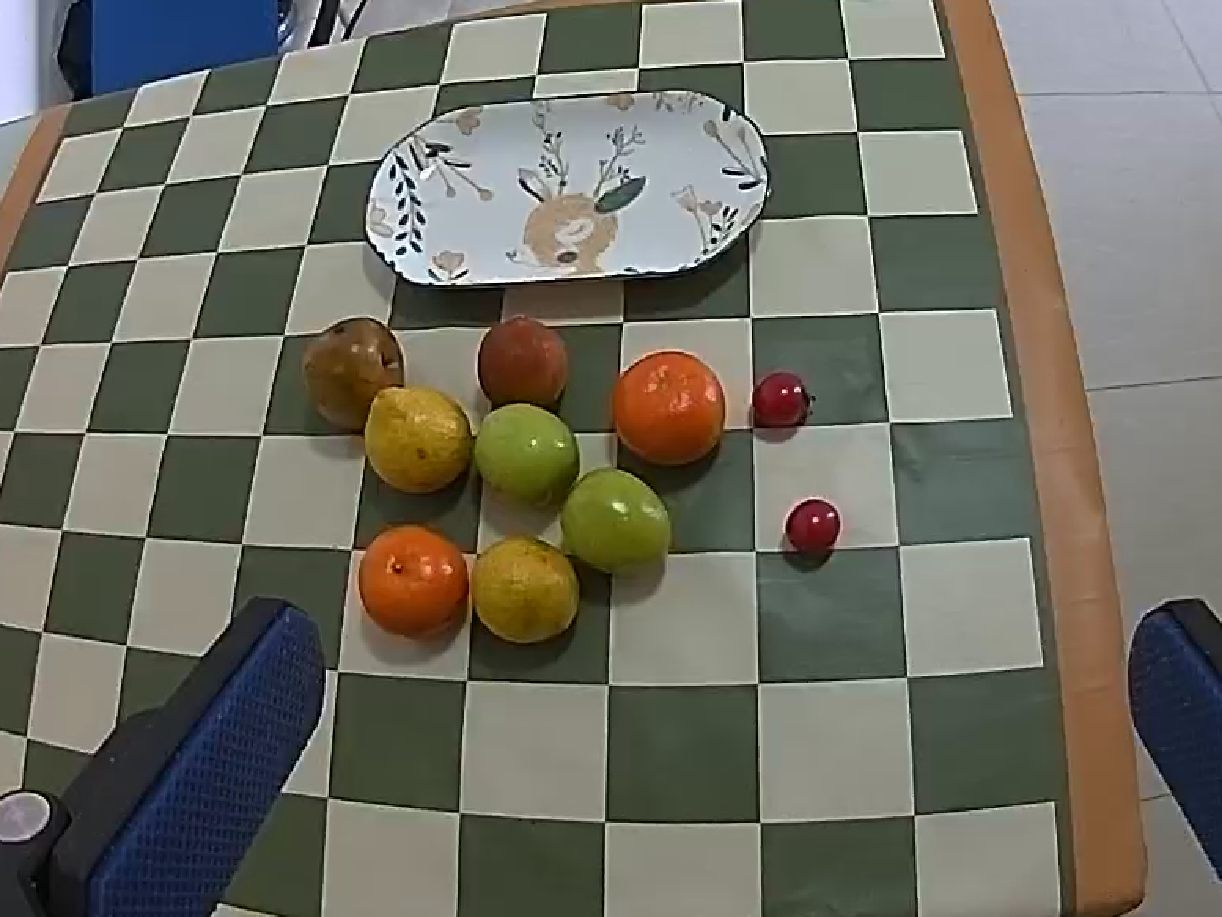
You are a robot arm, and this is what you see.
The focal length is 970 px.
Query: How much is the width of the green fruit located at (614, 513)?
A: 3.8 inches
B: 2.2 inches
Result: B
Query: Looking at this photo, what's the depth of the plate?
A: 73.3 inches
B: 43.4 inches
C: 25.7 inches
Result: C
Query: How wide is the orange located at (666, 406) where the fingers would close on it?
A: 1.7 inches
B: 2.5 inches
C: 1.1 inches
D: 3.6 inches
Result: B
